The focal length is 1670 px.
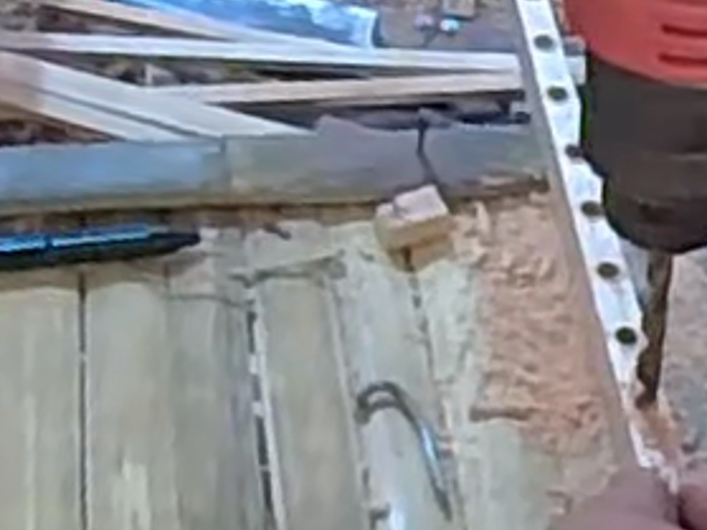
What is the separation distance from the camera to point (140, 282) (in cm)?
38.9

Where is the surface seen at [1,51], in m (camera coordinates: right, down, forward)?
(-0.189, -0.114, 0.886)

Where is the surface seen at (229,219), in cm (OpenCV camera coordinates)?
(-3.0, -1.1, 40.0)

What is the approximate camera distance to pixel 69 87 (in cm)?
86.5

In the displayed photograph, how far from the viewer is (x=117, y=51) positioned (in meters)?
0.928

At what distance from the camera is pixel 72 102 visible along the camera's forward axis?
85.9cm

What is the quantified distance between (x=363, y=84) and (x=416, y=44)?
0.184ft

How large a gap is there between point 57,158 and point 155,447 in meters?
0.086

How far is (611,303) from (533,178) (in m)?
0.056

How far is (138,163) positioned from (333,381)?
7.8cm

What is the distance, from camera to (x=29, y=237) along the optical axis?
0.395 metres

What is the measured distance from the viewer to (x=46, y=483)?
34.9cm

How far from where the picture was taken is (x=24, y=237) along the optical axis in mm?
395

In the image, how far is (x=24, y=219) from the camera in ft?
1.300

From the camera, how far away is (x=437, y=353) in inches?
14.82

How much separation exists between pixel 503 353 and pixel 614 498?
0.079 m

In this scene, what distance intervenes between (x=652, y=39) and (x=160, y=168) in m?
0.174

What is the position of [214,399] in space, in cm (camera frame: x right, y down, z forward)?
(-3.0, 2.9, 36.7)
